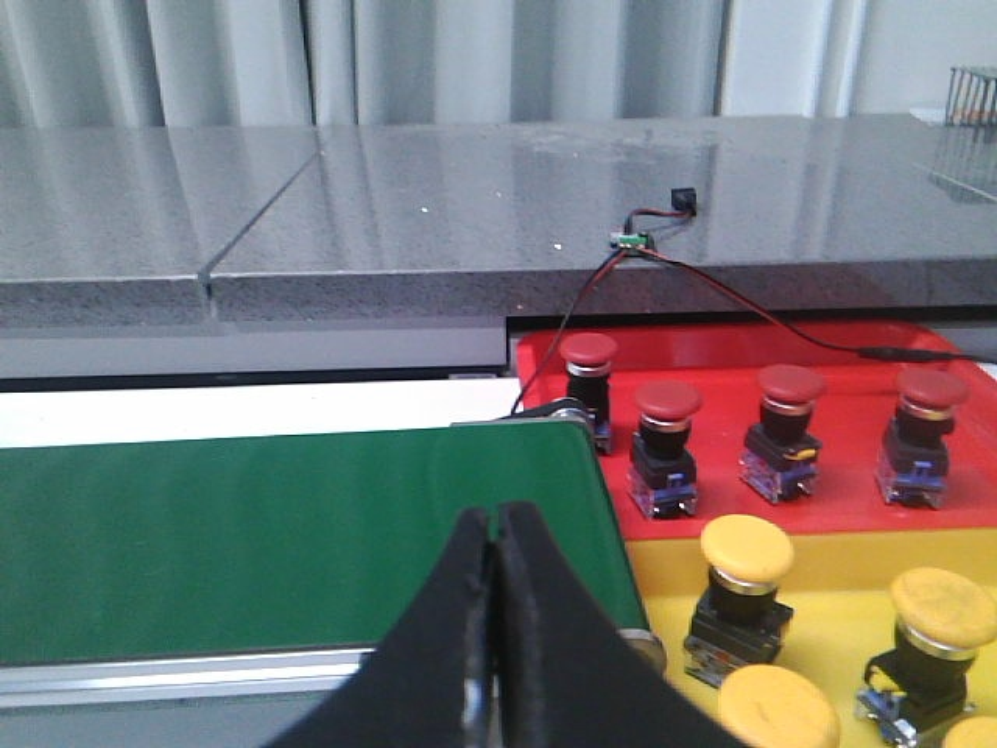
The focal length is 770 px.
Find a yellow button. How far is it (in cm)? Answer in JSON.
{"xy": [770, 708], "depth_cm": 25.3}
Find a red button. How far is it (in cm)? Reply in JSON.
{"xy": [787, 382], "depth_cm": 44.2}
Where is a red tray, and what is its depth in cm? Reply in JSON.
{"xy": [718, 357], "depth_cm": 61.4}
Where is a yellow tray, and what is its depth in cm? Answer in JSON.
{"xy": [843, 572], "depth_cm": 40.0}
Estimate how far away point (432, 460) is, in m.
0.395
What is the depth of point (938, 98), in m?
1.134
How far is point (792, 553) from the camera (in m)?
0.318
